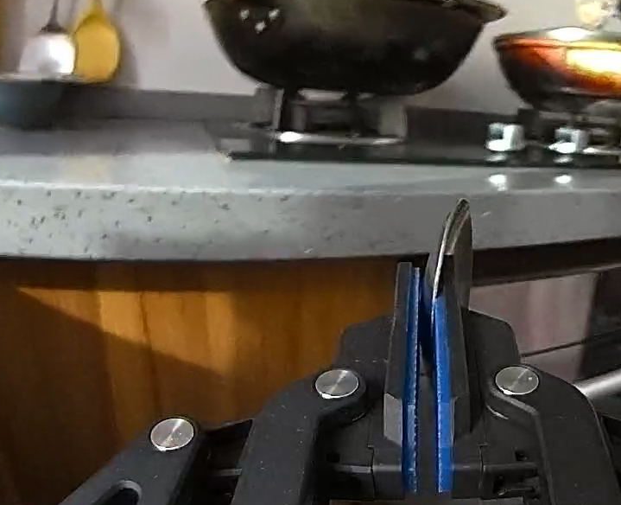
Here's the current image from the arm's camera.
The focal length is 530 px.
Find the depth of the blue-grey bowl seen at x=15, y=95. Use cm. 51.2
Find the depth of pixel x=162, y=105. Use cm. 82.3
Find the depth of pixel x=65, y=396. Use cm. 35.5
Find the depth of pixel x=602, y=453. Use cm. 6.0
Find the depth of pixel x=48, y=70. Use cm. 73.6
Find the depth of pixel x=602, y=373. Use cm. 49.7
